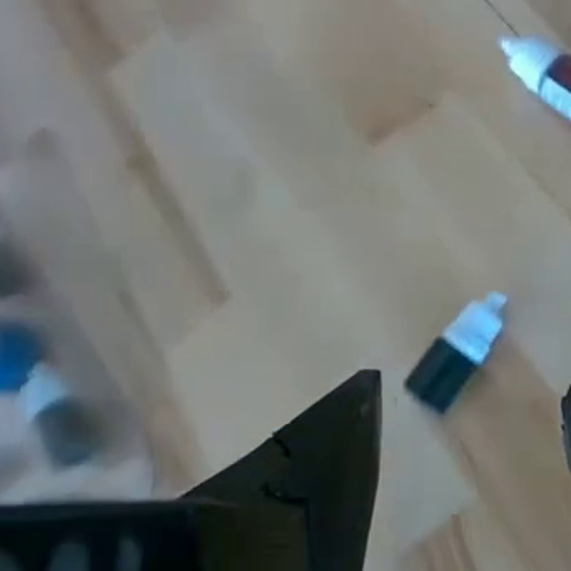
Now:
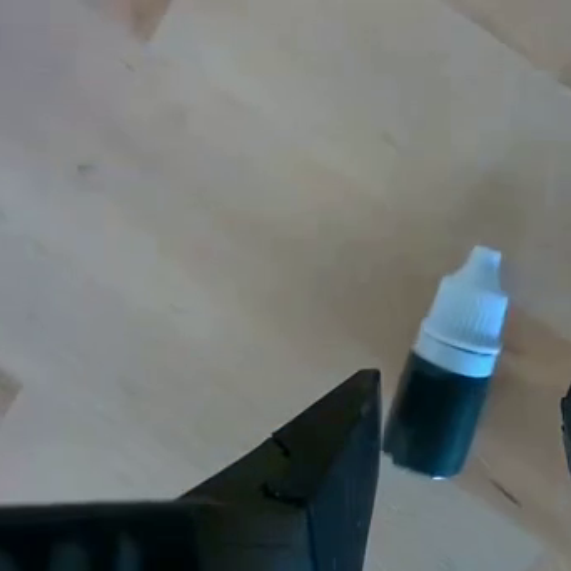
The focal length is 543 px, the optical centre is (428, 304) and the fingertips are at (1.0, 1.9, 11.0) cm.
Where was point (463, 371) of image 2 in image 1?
[465, 353]
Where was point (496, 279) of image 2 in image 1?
[499, 310]
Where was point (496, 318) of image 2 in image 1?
[493, 331]
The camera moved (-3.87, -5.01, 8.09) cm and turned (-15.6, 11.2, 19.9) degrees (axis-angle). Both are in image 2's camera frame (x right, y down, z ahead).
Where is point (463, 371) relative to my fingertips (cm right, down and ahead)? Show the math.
Same point in image 1: (465, 353)
Lens distortion: small
Corrected for the turn = (465, 353) rotated by (15.6, -11.2, -19.9) degrees = (348, 209)
Parallax in y = 209 - 371 = -162 px
Pixels from centre = 209 - 304 = -95 px
Depth = (focal length * move down - pixels from centre * move ahead) / parallax = (543 * (-5.01) - (-95) * 8.09) / (-162) = (-2720.43 - (-768.55)) / (-162) = -1951.88 / (-162) = 12.0 cm
Right of the camera = (x - centre x) * depth / focal length = (463 - 428) * 12.0 / 543 = 0.8 cm
Down from the camera = (y - centre y) * depth / focal length = (371 - 304) * 12.0 / 543 = 1.5 cm
From the fingertips = (right, down, depth) - fingertips = (0.8, 1.5, 12.0) - (1.0, 1.9, 11.0) = (-0.2, -0.4, 1.0) cm
Between the fingers? maybe
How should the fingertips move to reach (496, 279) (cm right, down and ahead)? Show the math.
Same point in image 1: (499, 310)
Lens distortion: small
Corrected for the turn = (499, 310) rotated by (15.6, -11.2, -19.9) degrees = (366, 155)
Parallax in x = 366 - 496 = -130 px
Pixels from centre = 366 - 428 = -62 px
Depth = (focal length * move right - pixels from centre * move ahead) / parallax = (543 * (-3.87) - (-62) * 8.09) / (-130) = (-2101.41 - (-501.58)) / (-130) = -1599.83 / (-130) = 12.3 cm
Right of the camera = (x - centre x) * depth / focal length = (496 - 428) * 12.3 / 543 = 1.5 cm
Down from the camera = (y - centre y) * depth / focal length = (279 - 304) * 12.3 / 543 = -0.6 cm
From the fingertips = (right, down, depth) - fingertips = (1.5, -0.6, 12.3) - (1.0, 1.9, 11.0) = (0.5, -2.5, 1.3) cm
Between the fingers? no
